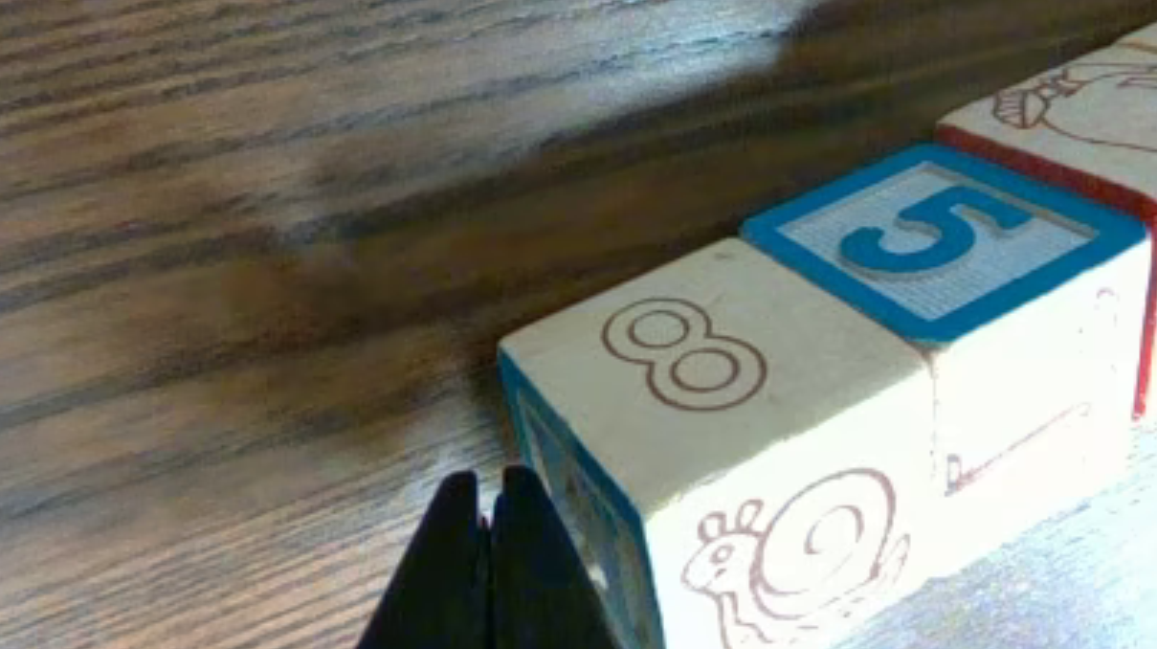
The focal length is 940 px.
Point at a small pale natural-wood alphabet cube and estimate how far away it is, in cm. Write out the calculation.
Pixel: (716, 400)
Endpoints: (653, 270), (835, 632)
Span in the image = √((835 - 653)² + (632 - 270)²) = 405 px
Actual span ≈ 3.9 cm
Depth = focal length × actual span / span in the image = 940 × 3.9 / 405 = 9.1 cm
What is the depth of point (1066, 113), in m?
0.11
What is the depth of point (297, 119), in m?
0.08
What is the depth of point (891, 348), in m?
0.09
